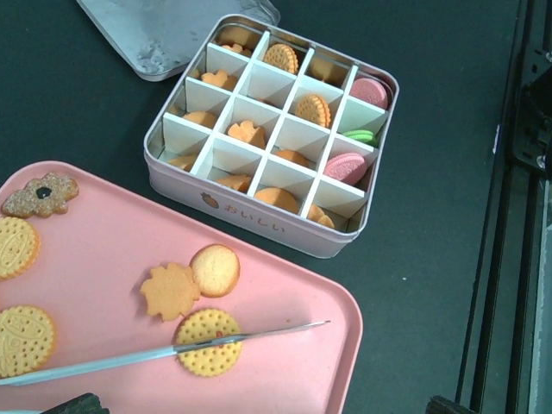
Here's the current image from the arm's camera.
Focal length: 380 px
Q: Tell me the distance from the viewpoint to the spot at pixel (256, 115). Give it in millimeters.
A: 330 millimeters
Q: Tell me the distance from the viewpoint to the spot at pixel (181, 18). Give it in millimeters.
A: 415 millimeters
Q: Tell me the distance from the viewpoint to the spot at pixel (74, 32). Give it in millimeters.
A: 379 millimeters
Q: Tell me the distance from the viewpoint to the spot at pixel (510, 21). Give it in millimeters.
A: 536 millimeters
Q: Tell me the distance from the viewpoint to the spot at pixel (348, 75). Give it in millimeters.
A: 368 millimeters
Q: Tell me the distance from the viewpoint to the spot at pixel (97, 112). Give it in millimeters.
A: 345 millimeters
